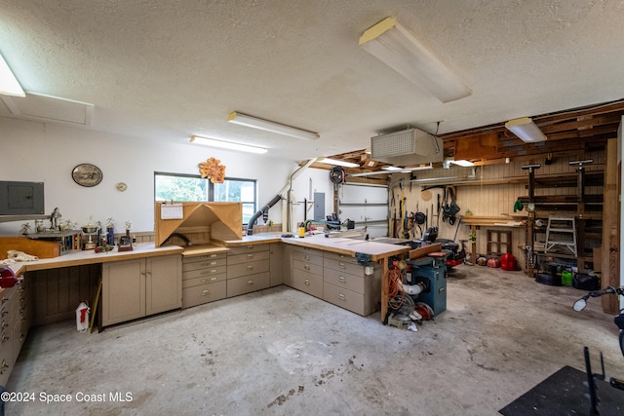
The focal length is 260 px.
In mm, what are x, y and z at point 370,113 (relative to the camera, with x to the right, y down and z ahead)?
(707, -1133, 3064)

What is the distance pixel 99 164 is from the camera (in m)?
3.81

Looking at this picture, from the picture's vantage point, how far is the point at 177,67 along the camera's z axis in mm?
2037

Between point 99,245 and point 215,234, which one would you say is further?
point 215,234

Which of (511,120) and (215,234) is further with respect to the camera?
(215,234)

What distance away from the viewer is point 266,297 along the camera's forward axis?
427 cm

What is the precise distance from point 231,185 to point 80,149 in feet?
7.70

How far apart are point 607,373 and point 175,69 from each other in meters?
4.73

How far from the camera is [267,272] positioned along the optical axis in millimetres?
4719

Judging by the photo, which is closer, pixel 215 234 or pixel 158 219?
pixel 158 219

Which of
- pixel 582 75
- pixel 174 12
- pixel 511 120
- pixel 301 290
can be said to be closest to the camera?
pixel 174 12

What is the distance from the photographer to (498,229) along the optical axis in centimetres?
686

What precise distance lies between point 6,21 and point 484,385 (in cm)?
429

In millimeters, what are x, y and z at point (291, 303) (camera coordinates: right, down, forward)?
(-330, 1504, 4027)

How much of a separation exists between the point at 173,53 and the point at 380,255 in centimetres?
291

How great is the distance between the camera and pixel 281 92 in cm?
247

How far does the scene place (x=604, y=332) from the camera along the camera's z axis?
3160mm

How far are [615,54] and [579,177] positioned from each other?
466 centimetres

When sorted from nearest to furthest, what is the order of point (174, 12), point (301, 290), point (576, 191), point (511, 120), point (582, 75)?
point (174, 12) < point (582, 75) < point (511, 120) < point (301, 290) < point (576, 191)

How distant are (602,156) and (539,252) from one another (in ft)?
7.93

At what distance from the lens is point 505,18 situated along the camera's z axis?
150 cm

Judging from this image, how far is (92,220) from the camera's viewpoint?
3.76 metres

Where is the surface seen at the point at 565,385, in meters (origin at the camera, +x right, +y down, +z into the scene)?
(2.21, 1.55, 2.23)
